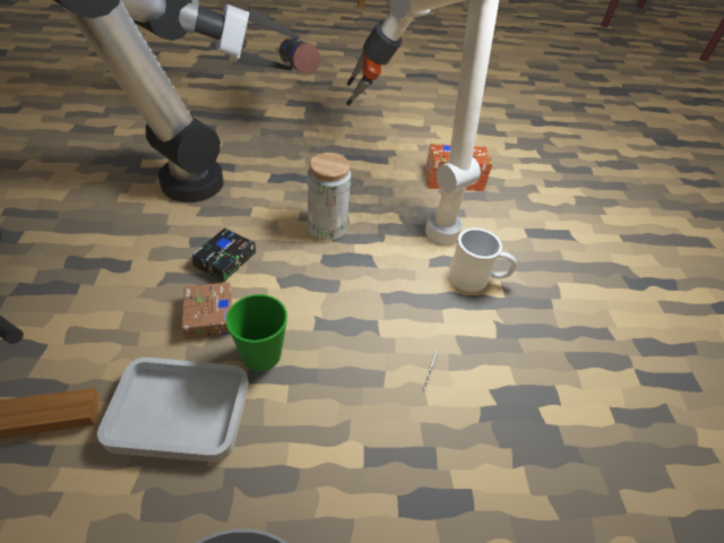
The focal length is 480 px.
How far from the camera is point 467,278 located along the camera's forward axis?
837 mm

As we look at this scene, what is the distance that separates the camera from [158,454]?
608mm

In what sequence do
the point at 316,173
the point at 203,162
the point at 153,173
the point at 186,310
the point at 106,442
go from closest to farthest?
the point at 106,442
the point at 186,310
the point at 316,173
the point at 203,162
the point at 153,173

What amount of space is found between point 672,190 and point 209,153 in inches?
41.48

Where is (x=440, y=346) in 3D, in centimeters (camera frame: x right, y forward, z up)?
(12.7, 77.1, -12.2)

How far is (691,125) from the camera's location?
1.372 meters

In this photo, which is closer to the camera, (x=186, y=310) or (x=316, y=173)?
(x=186, y=310)

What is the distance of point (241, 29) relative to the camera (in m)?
0.942

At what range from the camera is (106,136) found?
109.7 centimetres

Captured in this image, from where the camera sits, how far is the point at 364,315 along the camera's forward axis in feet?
2.634

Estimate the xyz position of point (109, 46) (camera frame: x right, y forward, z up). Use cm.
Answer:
(-37.4, 70.5, 33.2)

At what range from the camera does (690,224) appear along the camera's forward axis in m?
1.049

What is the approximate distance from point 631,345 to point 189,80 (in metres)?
1.238

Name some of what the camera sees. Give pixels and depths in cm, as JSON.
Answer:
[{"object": "bottle", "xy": [300, 55], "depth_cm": 94.7}, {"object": "tray", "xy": [175, 410], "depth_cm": 65.9}, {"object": "cup", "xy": [258, 325], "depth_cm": 72.9}, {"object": "jar", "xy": [328, 196], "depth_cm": 83.5}]

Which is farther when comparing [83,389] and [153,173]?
[153,173]

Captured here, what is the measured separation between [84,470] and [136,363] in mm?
146

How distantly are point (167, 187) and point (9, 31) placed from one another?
0.996 metres

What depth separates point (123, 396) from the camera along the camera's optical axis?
658 millimetres
